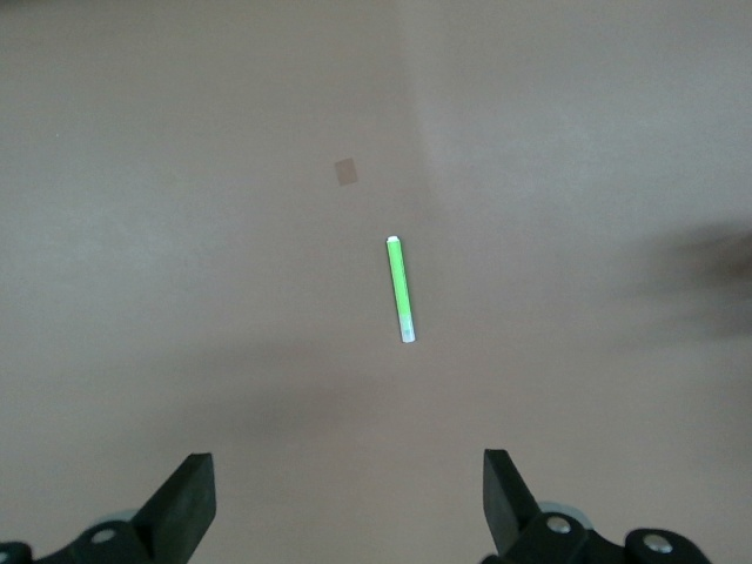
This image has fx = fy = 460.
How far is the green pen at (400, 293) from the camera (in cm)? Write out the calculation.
Actual size ≈ 13.3 cm
Endpoints: (392, 236), (408, 342)
Size in pixels = √((408 − 392)² + (342 − 236)²) = 107 px
Depth = focal length × actual size ÷ size in pixels = 460 × 13.3 ÷ 107 = 57.2 cm
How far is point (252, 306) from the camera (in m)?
0.581
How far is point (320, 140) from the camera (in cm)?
55.9
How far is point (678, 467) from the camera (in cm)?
57.2
